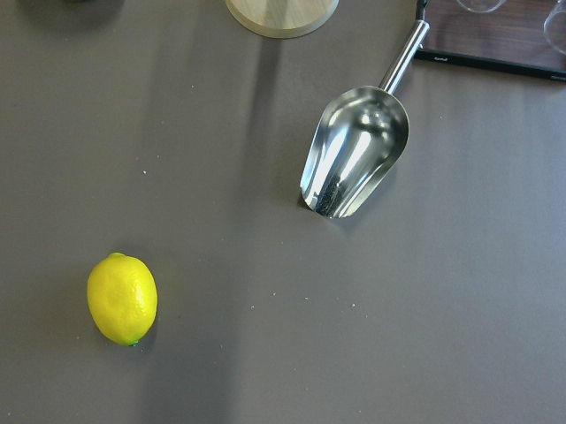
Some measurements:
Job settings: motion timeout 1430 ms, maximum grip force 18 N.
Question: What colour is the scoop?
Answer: Shiny silver

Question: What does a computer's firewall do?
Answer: A firewall monitors network traffic and blocks connections that break its rules.

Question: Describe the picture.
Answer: A lemon and a metal scoop lie on a dark grey surface, with a round wooden object and part of a dark tray holding clear glassware at the top edge.

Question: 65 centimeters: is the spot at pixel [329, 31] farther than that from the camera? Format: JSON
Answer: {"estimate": false}

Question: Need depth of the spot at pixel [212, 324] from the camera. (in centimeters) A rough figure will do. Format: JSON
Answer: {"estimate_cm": 44}

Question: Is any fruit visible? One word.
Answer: Yes

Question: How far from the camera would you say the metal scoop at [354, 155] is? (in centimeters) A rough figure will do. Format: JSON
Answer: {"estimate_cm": 45}

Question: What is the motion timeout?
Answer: The motion timeout is 1430 ms.

